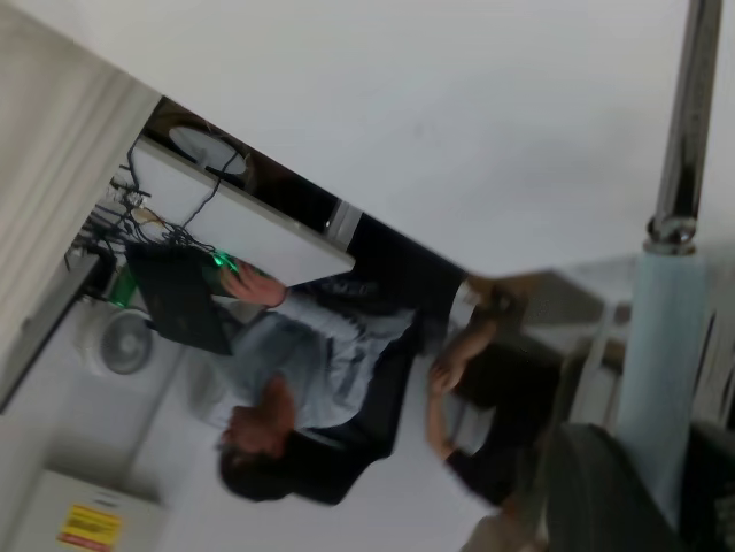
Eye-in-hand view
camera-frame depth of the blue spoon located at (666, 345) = 0.11 m
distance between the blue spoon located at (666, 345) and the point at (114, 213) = 1.56 m
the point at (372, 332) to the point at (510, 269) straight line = 1.17 m
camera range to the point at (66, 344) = 2.87 m
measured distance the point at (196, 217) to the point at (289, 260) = 0.20 m
